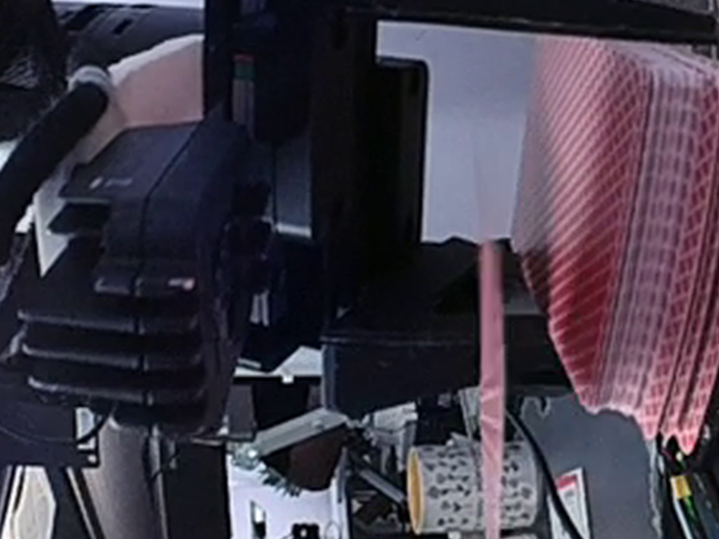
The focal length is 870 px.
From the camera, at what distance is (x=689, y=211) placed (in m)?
0.126

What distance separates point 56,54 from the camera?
8.04 inches

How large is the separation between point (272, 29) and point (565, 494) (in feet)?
2.151

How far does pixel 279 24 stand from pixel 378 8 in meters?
0.021

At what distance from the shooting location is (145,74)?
0.156m

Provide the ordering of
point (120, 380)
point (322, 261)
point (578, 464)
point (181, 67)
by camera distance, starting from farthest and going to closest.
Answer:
1. point (578, 464)
2. point (322, 261)
3. point (181, 67)
4. point (120, 380)

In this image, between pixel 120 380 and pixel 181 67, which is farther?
pixel 181 67

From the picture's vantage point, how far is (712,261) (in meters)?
0.125

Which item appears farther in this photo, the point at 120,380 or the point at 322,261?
the point at 322,261

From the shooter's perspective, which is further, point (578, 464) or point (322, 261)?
point (578, 464)

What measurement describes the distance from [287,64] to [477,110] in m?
0.523

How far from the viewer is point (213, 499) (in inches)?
44.41

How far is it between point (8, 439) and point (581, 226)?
0.914 m

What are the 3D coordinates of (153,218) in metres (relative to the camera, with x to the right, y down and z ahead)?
(-0.025, -0.006, 0.102)

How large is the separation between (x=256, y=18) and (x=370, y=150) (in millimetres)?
50

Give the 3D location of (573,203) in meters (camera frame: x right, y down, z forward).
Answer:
(0.041, -0.012, 0.164)

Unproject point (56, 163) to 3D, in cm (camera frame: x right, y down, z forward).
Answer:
(-4.3, -1.4, 11.6)

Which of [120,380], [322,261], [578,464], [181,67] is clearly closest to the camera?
[120,380]

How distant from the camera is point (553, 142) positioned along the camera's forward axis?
0.182 metres

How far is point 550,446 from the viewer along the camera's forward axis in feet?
2.589

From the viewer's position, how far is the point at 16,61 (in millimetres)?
194

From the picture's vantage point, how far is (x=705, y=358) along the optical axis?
0.131 meters

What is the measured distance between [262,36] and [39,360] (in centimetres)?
8.7
